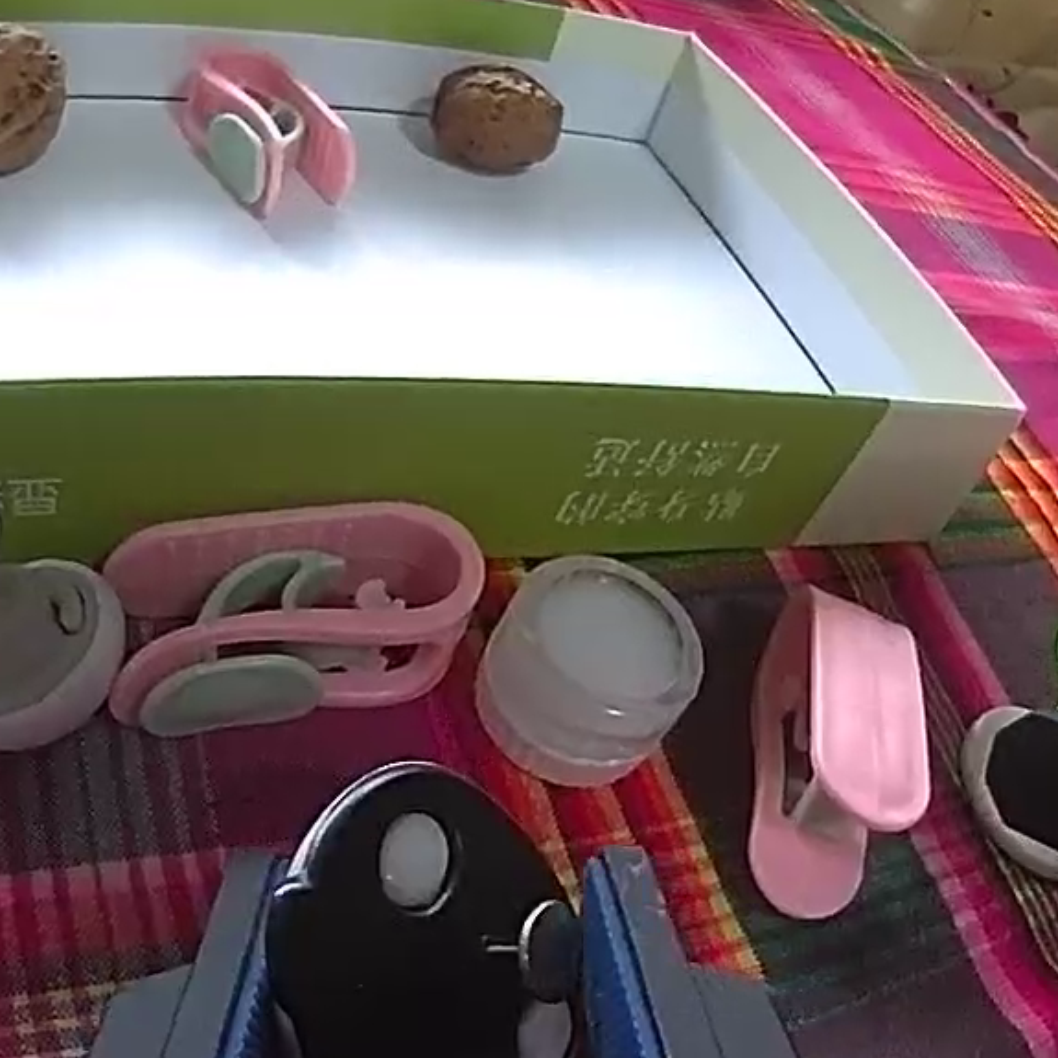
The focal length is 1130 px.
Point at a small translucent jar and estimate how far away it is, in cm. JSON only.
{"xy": [595, 670], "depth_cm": 14.2}
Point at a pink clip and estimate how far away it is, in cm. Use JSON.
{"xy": [264, 140], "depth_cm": 20.7}
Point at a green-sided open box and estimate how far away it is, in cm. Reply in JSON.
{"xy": [144, 495], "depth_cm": 13.8}
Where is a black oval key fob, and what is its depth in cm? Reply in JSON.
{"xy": [438, 983], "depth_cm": 10.5}
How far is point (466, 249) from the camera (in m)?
0.23
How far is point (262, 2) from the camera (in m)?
0.23
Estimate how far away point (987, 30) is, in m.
0.65
